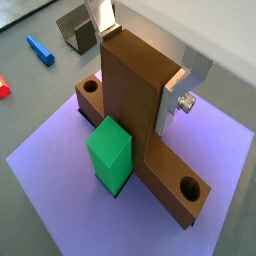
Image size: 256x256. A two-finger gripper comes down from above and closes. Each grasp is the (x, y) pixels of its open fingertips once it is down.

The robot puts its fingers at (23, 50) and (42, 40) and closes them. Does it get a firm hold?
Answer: Yes

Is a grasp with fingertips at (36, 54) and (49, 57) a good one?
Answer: No

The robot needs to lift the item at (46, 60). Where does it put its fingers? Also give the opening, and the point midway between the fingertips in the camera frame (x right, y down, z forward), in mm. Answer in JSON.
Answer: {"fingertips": [[32, 57], [46, 47]], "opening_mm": 39, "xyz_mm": [-205, -139, 375]}

